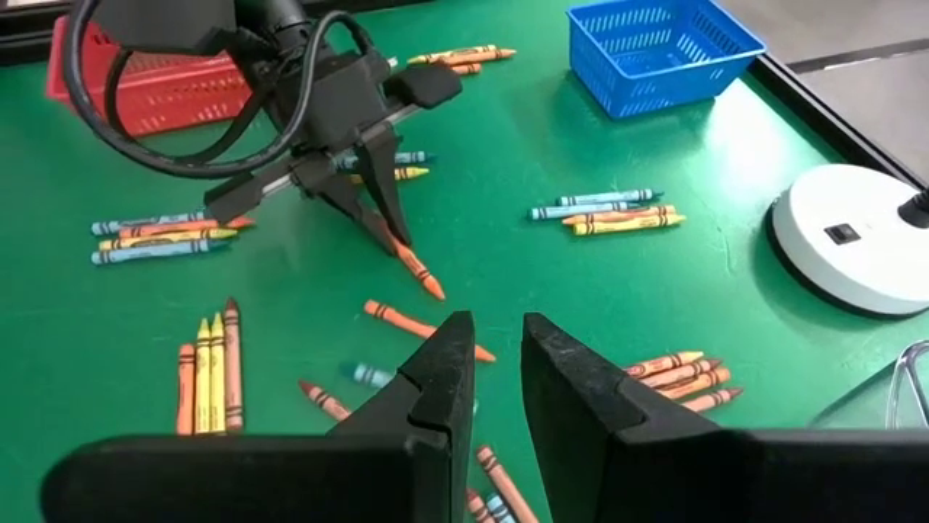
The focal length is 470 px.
Can you confirm the jaws are lined up with the orange crayon @ (375, 310) to within 50 mm? (Y/N)
Answer:
N
which closer to fingertip, the brown crayon @ (662, 363) or the red basket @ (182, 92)
Answer:
the brown crayon
If the end effector travels 290 mm straight along where it's pointed, does it stop short of the orange crayon @ (375, 310)? (Y/N)
Answer:
N
